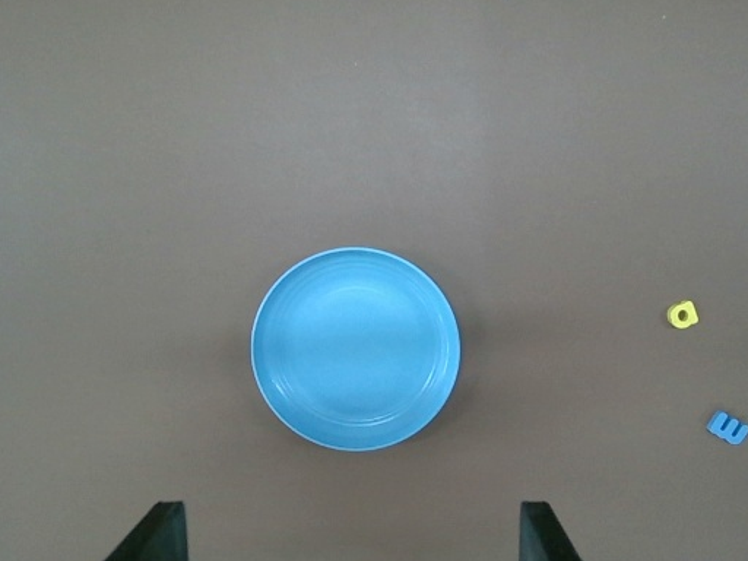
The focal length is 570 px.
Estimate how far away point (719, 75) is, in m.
0.521
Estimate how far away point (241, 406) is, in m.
0.565
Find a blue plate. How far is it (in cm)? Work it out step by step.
Location: (354, 329)
Opposite edges: (282, 276), (427, 421)
Size in the image = √((427 - 282)² + (421 - 276)²) = 205 px
True size ≈ 19.4 cm
Depth = focal length × true size / size in the image = 570 × 19.4 / 205 = 53.9 cm
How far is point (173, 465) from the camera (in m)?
0.574
